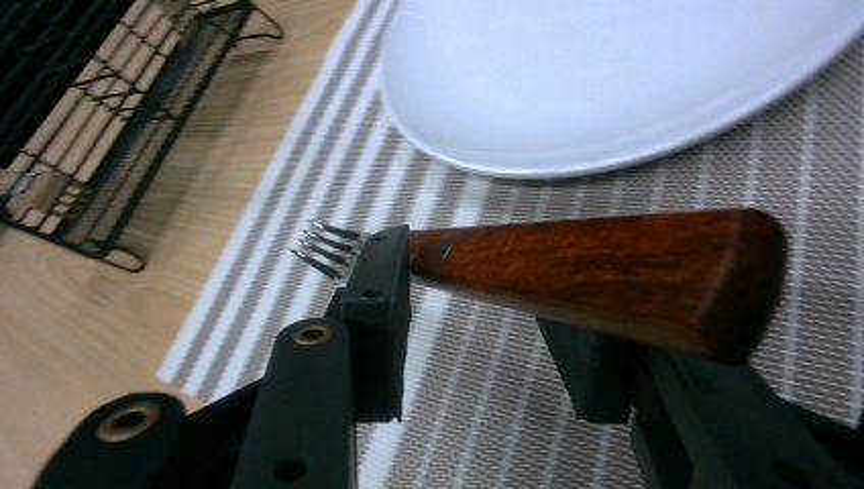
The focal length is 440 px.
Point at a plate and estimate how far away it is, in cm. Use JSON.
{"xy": [612, 82], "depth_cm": 17.4}
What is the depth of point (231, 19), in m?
0.352
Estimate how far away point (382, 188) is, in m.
0.212
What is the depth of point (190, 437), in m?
0.059
